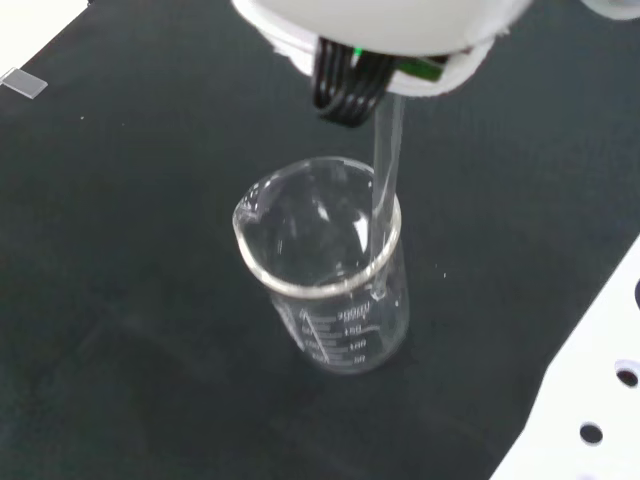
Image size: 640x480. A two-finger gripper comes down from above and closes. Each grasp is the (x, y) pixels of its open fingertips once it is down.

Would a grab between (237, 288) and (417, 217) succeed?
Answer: Yes

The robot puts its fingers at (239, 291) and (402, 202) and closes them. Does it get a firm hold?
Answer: Yes

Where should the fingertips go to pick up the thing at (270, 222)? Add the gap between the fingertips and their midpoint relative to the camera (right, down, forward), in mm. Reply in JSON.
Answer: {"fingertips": [[230, 281], [423, 222]], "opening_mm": 90, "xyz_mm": [2, 5, 272]}

